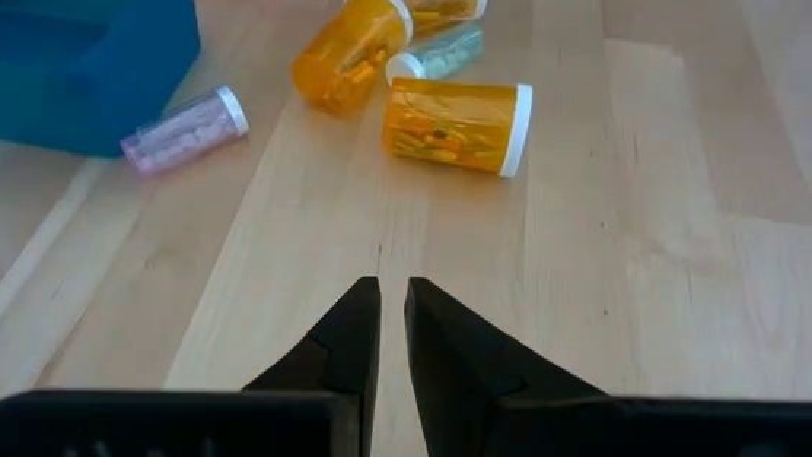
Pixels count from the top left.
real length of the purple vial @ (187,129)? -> around 0.063 metres
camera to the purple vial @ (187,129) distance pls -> Around 0.243 metres.
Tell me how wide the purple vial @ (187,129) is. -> Something like 0.025 metres.
